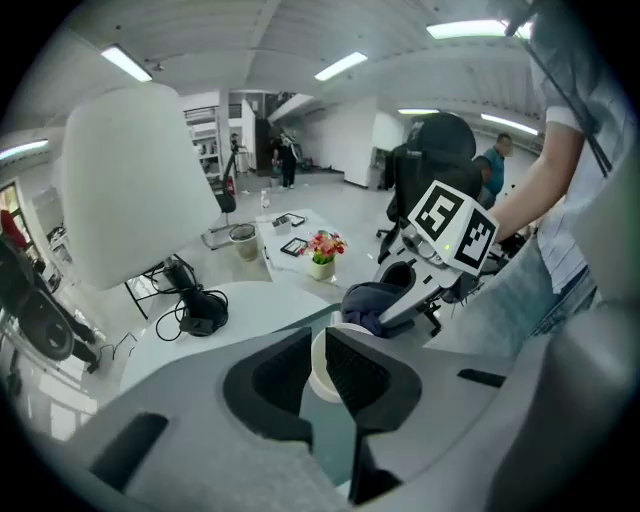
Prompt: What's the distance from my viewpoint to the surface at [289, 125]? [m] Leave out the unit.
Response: 4.571

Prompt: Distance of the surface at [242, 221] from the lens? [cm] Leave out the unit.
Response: 217.7

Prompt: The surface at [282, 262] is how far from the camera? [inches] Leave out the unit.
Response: 29.5

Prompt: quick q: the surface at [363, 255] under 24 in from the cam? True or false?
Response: False

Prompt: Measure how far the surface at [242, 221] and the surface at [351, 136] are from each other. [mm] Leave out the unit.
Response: 3971

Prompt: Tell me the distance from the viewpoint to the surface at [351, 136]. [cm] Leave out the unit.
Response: 375.3

